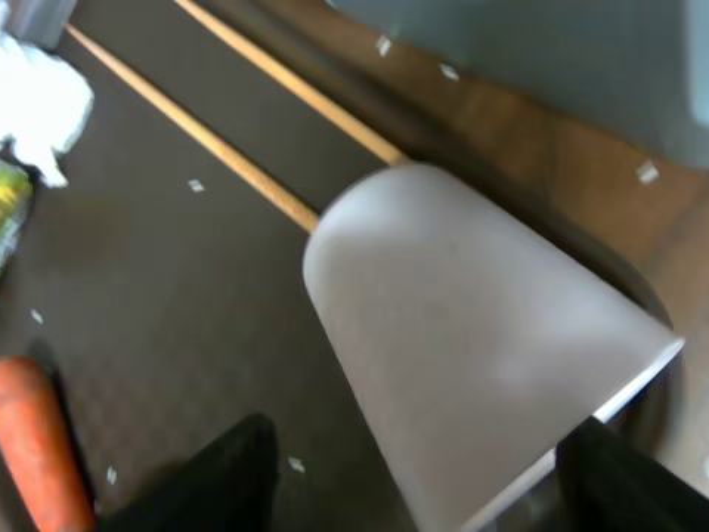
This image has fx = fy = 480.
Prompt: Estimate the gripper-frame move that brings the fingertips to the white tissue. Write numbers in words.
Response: left: nine inches, up: one inch and forward: nine inches

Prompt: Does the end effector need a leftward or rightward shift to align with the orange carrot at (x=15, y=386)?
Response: left

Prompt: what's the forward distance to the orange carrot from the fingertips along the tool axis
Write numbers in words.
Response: five inches

